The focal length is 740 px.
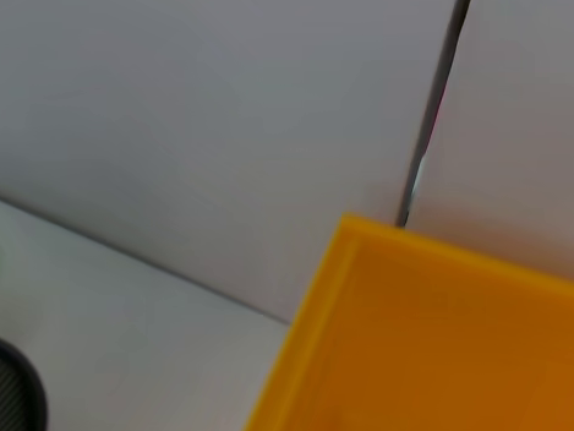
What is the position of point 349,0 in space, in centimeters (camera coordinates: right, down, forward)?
(2.4, -8.2, 28.3)

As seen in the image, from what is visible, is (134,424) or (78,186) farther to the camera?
(78,186)

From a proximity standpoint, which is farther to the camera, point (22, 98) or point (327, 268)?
point (22, 98)

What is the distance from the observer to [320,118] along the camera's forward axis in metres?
0.322

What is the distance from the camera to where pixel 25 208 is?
465 millimetres

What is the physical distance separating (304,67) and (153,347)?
6.72 inches

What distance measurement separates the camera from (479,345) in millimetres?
316

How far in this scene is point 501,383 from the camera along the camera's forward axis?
1.072ft

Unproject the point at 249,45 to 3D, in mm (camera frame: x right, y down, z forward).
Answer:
(-16, -73, 315)

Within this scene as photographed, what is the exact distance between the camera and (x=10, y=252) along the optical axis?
42.7 cm

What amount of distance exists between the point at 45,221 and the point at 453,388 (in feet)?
0.873

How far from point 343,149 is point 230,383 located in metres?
0.135

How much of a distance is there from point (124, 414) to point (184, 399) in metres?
0.029

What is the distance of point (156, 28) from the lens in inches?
13.13

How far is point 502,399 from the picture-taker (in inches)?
13.08

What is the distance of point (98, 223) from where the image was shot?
44.3 centimetres

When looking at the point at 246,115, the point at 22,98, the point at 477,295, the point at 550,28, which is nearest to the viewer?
the point at 550,28

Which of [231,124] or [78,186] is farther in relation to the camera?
[78,186]

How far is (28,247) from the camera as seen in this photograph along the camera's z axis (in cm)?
43.2

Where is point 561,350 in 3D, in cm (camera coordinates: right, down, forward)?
(11.1, 5.5, 30.5)

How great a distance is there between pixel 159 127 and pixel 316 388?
155mm

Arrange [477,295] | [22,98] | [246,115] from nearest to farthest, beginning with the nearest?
[477,295] → [246,115] → [22,98]
